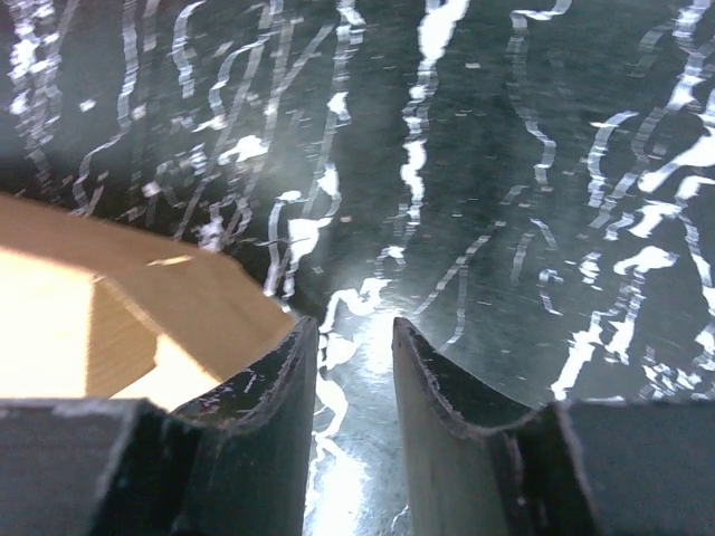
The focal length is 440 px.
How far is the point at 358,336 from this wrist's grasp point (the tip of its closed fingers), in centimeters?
7.6

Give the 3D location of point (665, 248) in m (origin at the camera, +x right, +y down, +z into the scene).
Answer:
(0.134, -0.011, 0.192)

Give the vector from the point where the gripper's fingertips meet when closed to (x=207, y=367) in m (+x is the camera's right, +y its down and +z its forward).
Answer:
(-0.048, 0.011, -0.009)

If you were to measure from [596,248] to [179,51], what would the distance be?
0.21 metres

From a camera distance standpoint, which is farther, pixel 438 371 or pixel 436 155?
pixel 436 155

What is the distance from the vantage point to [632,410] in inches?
1.33

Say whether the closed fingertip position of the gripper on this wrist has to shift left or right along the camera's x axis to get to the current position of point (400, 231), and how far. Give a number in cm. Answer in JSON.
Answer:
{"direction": "right", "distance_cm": 2.0}

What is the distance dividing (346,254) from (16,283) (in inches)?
5.03

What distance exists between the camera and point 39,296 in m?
0.14

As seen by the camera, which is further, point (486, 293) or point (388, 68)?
point (486, 293)

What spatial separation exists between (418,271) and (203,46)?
0.14 metres

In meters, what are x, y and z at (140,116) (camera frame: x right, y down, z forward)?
(-0.106, -0.075, 0.208)

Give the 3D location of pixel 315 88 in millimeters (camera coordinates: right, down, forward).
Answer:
(-21, -82, 193)

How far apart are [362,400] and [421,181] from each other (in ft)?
0.39

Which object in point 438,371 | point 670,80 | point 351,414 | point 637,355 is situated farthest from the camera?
point 351,414

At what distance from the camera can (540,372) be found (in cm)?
21.6

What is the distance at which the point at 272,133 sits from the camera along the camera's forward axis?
0.20m

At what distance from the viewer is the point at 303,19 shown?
0.19 meters

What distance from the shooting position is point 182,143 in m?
0.21

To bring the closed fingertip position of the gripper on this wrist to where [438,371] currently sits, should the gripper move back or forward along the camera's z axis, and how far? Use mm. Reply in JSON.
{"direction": "back", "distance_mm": 54}

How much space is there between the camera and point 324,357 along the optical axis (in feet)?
0.76

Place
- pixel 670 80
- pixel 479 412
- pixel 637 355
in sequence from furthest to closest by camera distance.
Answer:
1. pixel 637 355
2. pixel 670 80
3. pixel 479 412

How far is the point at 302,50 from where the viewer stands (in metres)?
0.19

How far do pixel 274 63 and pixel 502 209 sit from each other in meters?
0.12

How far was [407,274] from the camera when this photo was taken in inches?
8.32

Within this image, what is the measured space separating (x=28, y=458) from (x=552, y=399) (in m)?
0.23

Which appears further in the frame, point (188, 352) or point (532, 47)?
point (532, 47)
